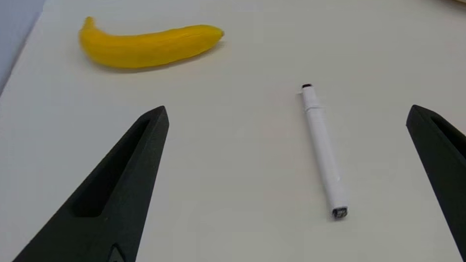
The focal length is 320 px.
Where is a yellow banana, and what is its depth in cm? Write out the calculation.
Pixel: (145, 46)
Endpoints: (79, 41), (209, 50)
Size in pixels = √((209 - 79)² + (50 - 41)²) = 130 px
Physical size ≈ 16.3 cm
Depth = focal length × physical size / size in pixels = 320 × 16.3 / 130 = 40.1 cm
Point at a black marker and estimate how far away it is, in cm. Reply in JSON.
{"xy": [324, 149], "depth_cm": 31.9}
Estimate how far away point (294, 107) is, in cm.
35.5
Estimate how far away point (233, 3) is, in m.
0.48
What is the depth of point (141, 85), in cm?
38.6
